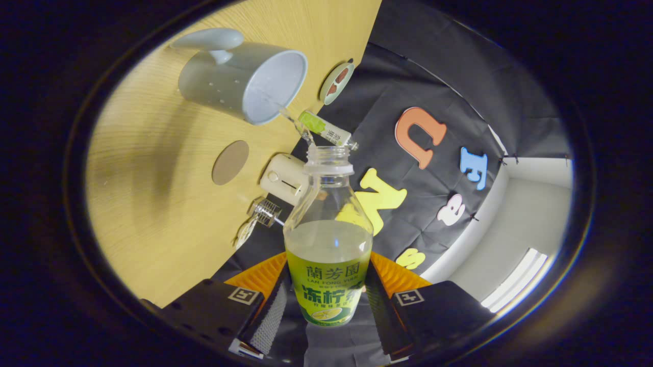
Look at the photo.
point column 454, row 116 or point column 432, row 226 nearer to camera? point column 454, row 116
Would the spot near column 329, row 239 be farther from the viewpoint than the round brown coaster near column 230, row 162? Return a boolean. false
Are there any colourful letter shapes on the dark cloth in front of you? Yes, several colourful letter shapes are lying on the dark cloth.
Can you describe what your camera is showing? A fisheye view shows a clear bottle with a green label between two gripper fingers, with a tilted blue-grey cup, a light wooden surface and colourful letters on black cloth beyond it.
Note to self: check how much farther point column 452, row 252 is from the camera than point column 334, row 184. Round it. 96 cm
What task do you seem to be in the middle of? Liquid seems to be being poured between a bottle and a light blue-grey cup.
